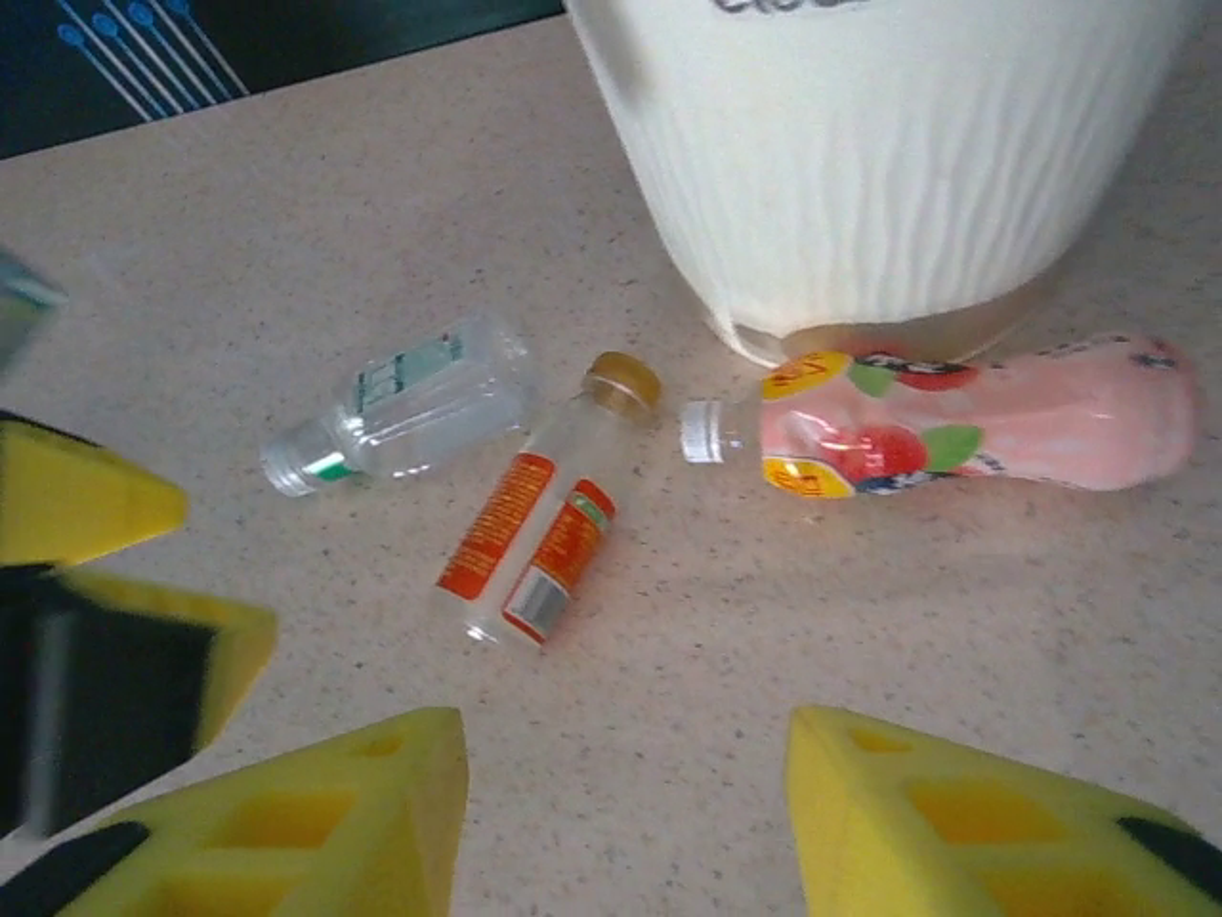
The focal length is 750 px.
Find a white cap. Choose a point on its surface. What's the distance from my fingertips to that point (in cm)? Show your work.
Where the fingertips would meet: at (624, 744), depth ≈ 9.3 cm
White cap: at (701, 415), depth ≈ 35.6 cm
Ahead = object depth − fingertip depth = 35.6 − 9.3 = 26.3 cm
Right of the fingertips ≈ 4.0 cm
Down from the fingertips ≈ -5.9 cm
Distance = √(ahead² + right² + down²) = √(26.3² + 4.0² + (-5.9)²) = 27.2 cm
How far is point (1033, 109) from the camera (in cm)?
22.9
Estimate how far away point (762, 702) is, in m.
0.339
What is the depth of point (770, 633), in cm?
35.1
